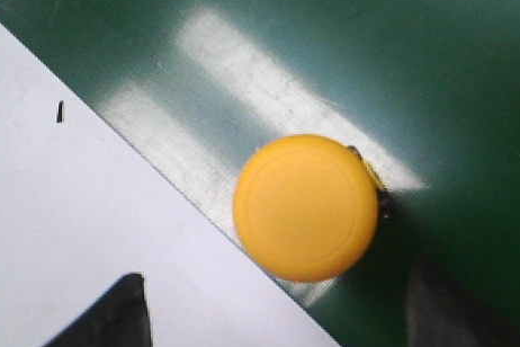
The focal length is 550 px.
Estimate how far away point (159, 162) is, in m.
0.230
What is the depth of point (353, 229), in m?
0.123
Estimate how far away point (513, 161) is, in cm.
20.1
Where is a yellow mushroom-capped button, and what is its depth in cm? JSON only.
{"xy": [304, 199], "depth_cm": 12.5}
